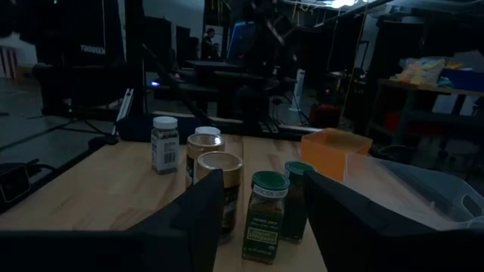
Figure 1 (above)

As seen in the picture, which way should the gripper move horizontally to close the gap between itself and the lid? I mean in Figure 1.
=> Left.
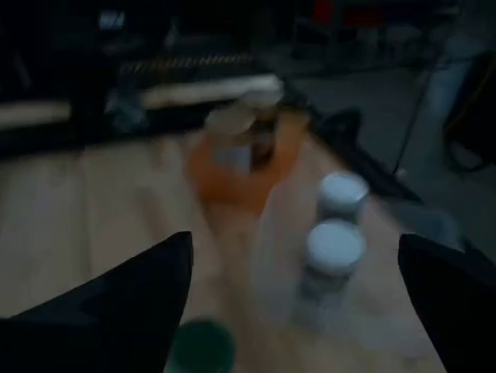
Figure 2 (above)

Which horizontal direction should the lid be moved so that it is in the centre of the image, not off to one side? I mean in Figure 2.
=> Left.
